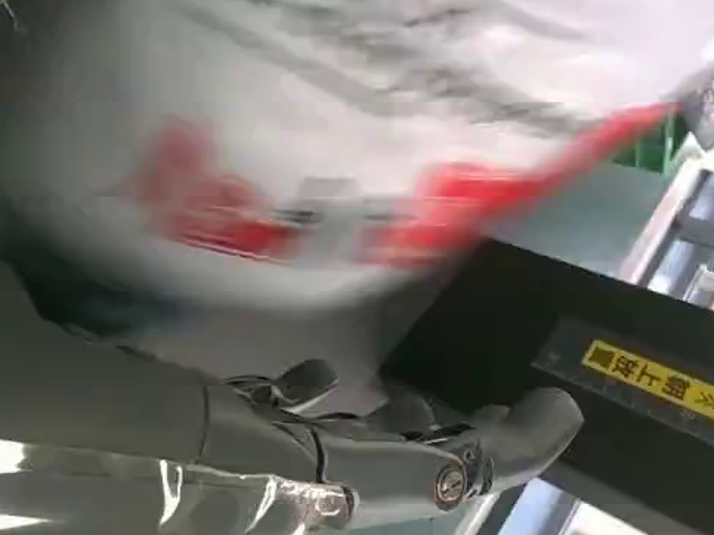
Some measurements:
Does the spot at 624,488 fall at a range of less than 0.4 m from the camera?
yes
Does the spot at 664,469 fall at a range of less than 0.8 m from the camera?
yes
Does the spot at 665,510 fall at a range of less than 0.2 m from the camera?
no
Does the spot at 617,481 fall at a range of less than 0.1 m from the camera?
no
